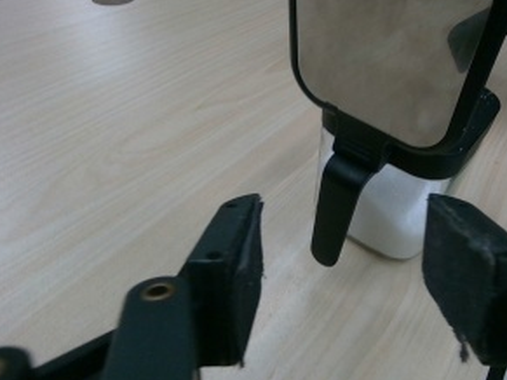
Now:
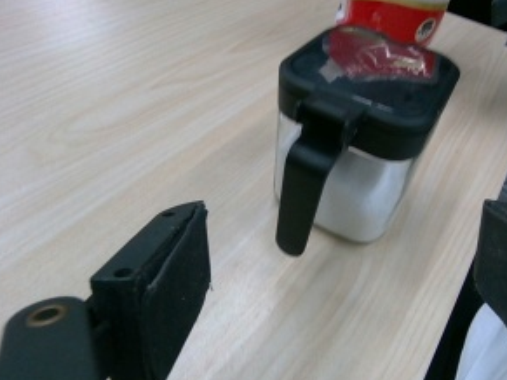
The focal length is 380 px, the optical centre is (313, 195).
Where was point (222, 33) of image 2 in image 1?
[258, 55]
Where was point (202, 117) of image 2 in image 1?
[246, 135]
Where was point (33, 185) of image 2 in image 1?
[95, 204]
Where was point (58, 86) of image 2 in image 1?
[110, 110]
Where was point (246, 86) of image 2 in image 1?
[285, 104]
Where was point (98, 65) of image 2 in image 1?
[145, 89]
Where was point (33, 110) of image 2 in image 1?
[90, 133]
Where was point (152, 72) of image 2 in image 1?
[195, 94]
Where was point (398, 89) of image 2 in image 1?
hidden
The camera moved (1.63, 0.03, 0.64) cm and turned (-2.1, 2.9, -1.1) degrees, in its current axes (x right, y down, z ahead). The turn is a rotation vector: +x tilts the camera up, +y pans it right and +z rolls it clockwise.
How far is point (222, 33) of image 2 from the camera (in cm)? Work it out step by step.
In image 1: (258, 55)
Lens distortion: small
With the camera's turn undone = (258, 55) rotated by (2.1, -2.9, 1.1) degrees = (240, 36)
Disparity in x = 240 - 222 = 18 px
Pixels from centre = 240 - 313 = -73 px
Depth = (focal length * move right - pixels from centre * move ahead) / disparity = (380 * 1.63 - (-73) * 0.64) / 18 = (619.4 - (-46.72)) / 18 = 666.12 / 18 = 37.0 cm
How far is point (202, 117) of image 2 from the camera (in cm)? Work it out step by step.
In image 1: (246, 135)
Lens distortion: small
With the camera's turn undone = (246, 135) rotated by (2.1, -2.9, 1.1) degrees = (227, 118)
Disparity in x = 227 - 202 = 25 px
Pixels from centre = 227 - 313 = -86 px
Depth = (focal length * move right - pixels from centre * move ahead) / disparity = (380 * 1.63 - (-86) * 0.64) / 25 = (619.4 - (-55.04)) / 25 = 674.44 / 25 = 27.0 cm
